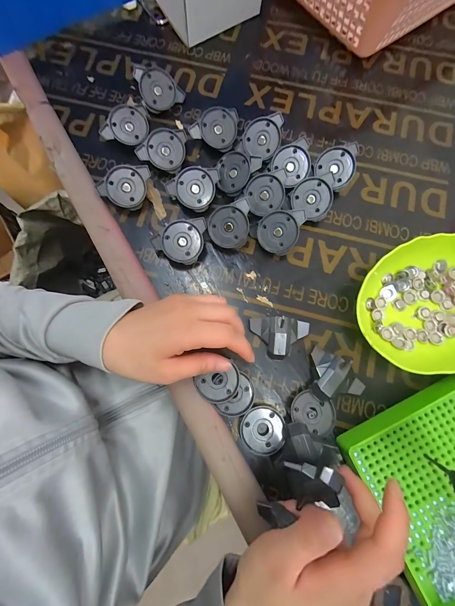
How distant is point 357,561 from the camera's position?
5.92 inches

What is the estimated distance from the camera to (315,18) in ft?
1.17

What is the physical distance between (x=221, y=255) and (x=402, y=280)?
19.3 cm

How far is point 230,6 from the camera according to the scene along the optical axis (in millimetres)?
325

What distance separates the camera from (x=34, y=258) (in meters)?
0.60

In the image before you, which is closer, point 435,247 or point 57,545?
point 57,545

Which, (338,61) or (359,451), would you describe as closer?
(359,451)

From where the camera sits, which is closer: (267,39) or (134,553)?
(134,553)

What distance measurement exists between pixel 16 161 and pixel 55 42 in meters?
0.50

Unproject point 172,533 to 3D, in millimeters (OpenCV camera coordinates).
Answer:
(-64, 264, 295)

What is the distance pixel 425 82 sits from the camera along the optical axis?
13.11 inches

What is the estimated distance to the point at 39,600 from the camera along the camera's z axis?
14.4 cm

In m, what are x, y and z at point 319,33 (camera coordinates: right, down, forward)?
(0.127, -0.371, 0.354)

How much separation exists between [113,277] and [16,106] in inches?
22.67

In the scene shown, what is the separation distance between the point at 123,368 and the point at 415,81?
1.606 ft

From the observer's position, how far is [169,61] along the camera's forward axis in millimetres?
338

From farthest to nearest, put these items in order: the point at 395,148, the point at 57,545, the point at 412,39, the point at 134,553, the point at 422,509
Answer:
1. the point at 412,39
2. the point at 395,148
3. the point at 134,553
4. the point at 422,509
5. the point at 57,545

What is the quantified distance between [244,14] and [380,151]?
0.857 feet

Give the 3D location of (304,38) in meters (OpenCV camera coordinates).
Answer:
(0.105, -0.361, 0.350)

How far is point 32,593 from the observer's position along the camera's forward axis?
0.14 metres

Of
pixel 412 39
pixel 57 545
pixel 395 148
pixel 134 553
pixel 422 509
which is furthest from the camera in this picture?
pixel 412 39

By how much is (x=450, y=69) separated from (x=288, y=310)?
0.39 meters

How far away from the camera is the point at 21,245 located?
553mm
